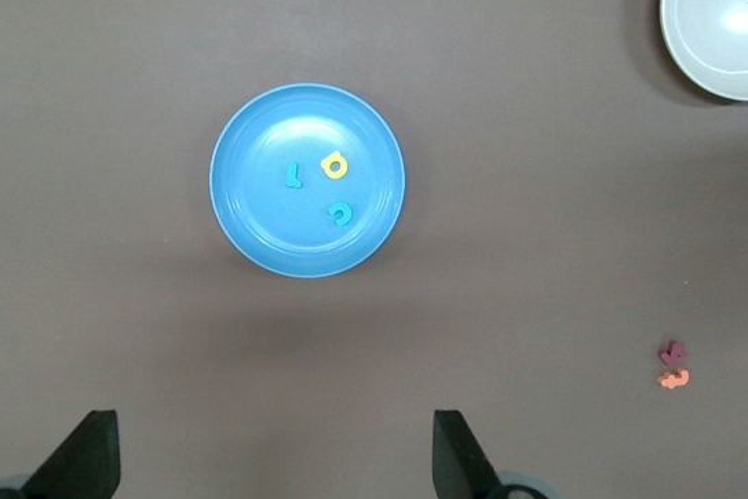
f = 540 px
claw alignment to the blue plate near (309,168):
Right: 7 mm, up: 80 mm
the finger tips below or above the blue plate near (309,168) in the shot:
Below
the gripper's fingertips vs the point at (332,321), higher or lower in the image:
Lower
